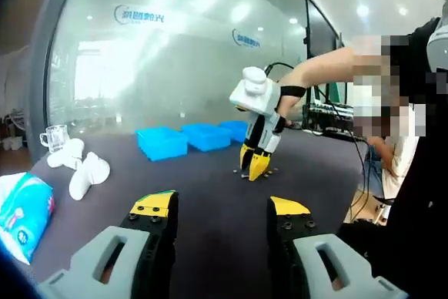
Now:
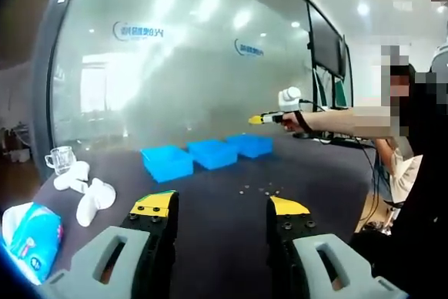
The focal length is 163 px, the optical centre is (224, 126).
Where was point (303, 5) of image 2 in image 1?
[302, 1]
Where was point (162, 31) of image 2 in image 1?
[163, 17]
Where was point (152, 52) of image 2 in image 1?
[151, 37]
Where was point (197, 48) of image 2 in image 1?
[195, 36]
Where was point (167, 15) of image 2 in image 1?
[168, 2]
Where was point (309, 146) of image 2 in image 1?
[301, 137]
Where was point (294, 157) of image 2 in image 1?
[286, 145]
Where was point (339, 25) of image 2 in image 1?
[337, 24]
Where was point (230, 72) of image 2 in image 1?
[226, 60]
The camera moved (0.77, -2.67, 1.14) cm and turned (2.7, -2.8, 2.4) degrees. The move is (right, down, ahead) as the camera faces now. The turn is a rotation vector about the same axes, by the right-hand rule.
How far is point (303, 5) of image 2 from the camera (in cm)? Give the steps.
Same point in image 1: (302, 1)
Lens distortion: too large to triangulate
Depth by eye ≈ 132.7 cm
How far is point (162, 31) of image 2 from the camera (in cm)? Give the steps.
Same point in image 1: (163, 17)
Lens distortion: too large to triangulate
Depth by eye ≈ 60.8 cm
